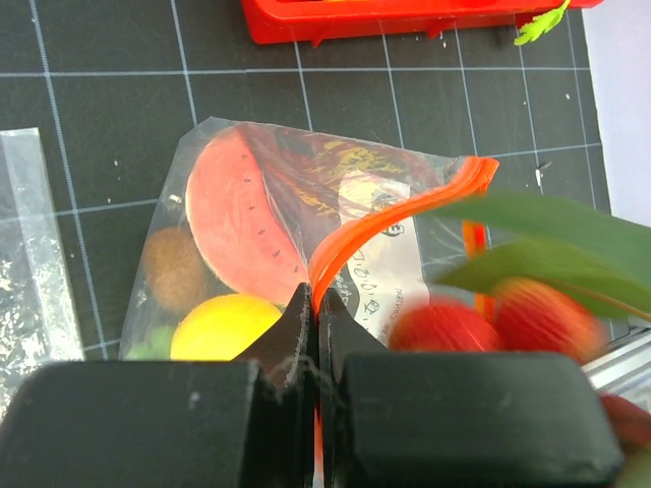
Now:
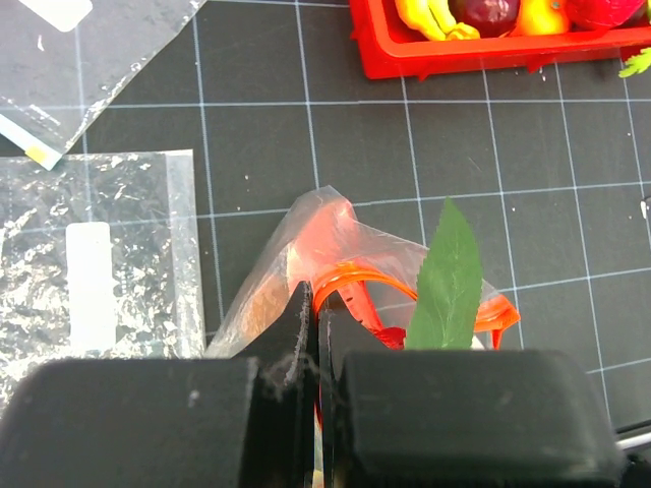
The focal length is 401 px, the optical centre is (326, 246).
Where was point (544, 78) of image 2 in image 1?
[445, 45]
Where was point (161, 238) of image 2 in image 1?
[9, 240]
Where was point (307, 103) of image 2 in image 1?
[185, 72]
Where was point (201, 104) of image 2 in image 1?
[47, 73]
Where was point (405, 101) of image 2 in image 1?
[299, 69]
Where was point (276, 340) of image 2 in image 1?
on the gripper
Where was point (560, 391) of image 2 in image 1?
on the gripper
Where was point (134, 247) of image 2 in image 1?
out of view
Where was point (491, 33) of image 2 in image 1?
out of view
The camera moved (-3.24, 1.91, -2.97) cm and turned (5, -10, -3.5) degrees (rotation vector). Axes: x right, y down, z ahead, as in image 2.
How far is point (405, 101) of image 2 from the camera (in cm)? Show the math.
In image 1: (299, 69)
Lens distortion: small
Without the rotation = (299, 69) rotated by (-5, 10, 3.5) degrees = (378, 109)
Disparity in x = 378 − 405 = -27 px
Pixels from centre = 378 − 326 = 52 px
Depth = (focal length × move right − pixels from centre × move ahead) / disparity = (401 × (-3.24) − 52 × (-2.97)) / (-27) = (-1299.24 − (-154.44)) / (-27) = -1144.8 / (-27) = 42.4 cm
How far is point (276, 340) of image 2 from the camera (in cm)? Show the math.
In image 1: it moves with the camera, so can't triangulate
Depth by eye ≈ 9.4 cm
